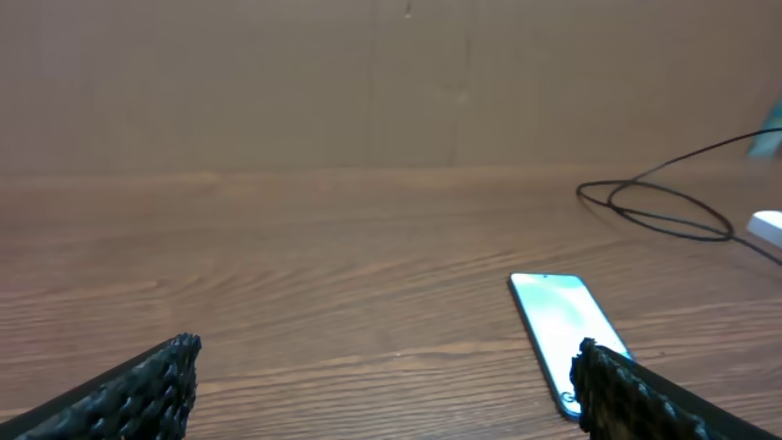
What's the spacing between the jaw tips and the phone?
30.2 centimeters
